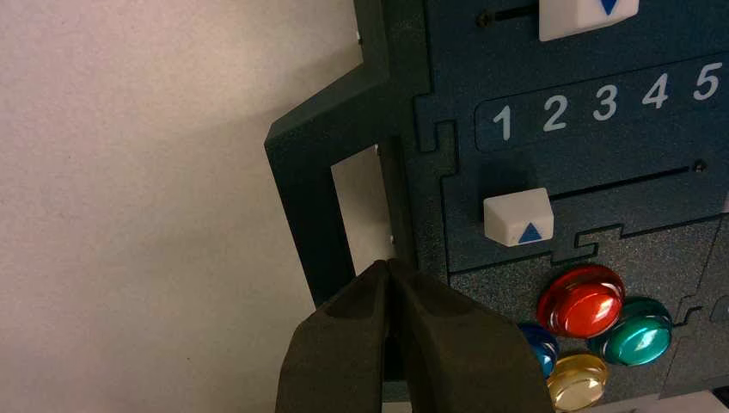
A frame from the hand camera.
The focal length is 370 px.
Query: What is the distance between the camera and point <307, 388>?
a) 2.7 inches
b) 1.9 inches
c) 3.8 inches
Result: a)
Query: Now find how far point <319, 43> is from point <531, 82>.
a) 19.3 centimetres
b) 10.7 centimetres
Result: b)
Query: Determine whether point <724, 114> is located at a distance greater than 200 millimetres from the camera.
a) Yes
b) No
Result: b)
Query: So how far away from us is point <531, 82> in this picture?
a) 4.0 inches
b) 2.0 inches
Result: a)
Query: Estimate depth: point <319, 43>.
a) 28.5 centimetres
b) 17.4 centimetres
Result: b)
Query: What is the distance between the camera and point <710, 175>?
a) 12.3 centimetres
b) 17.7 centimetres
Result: a)
